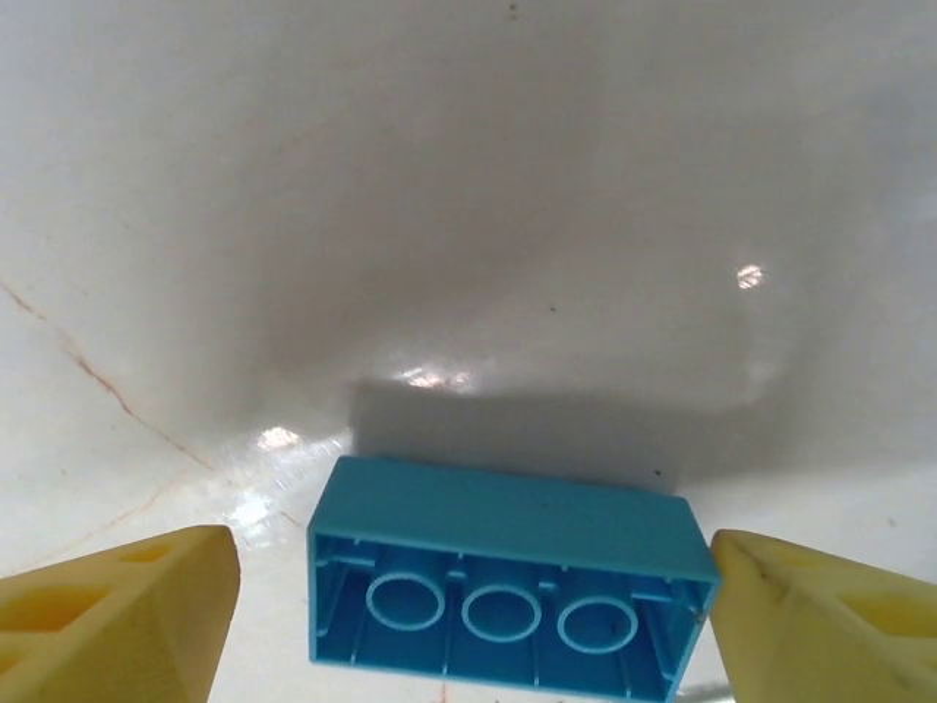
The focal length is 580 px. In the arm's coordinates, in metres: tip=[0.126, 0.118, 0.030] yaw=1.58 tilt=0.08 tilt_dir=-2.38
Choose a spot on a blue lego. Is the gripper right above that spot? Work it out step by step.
Blue lego: pixel (545, 585)
Spot straight below the gripper: (474, 557)
Offset right in the picture ≈ 0.012 m
Offset up in the picture ≈ -0.004 m
Picture right, in the arm's axes = (cos(yaw), sin(yaw)) = (cos(1.58), sin(1.58)) = (-0.009, 1.000)
Picture up, in the arm's axes = (-sin(yaw), cos(yaw)) = (-1.000, -0.009)
Move = offset right · picture right + offset up · picture up = 0.012 · (-0.009, 1.000) + (-0.004) · (-1.000, -0.009) = (0.004, 0.012) m
Goal = tip + move = (0.126, 0.118) + (0.004, 0.012) = (0.130, 0.130) m
Length of the move = √(0.004² + 0.012²) = 0.013 m
Lined up (within 0.02 m)? 0.013 < 0.02, so yes
